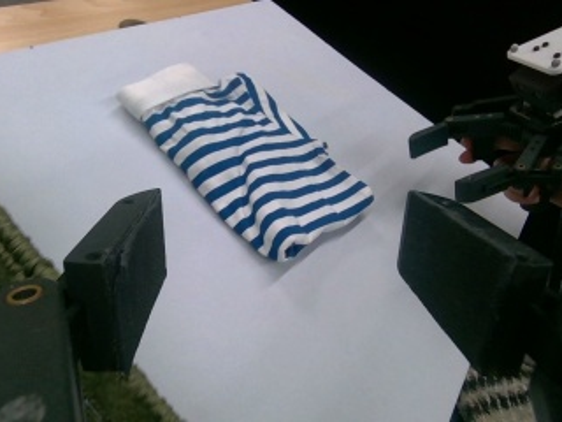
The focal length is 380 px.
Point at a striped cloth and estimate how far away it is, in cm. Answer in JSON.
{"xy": [264, 171], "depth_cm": 34.2}
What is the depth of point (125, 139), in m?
0.346
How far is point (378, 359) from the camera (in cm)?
29.6
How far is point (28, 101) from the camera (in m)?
0.337
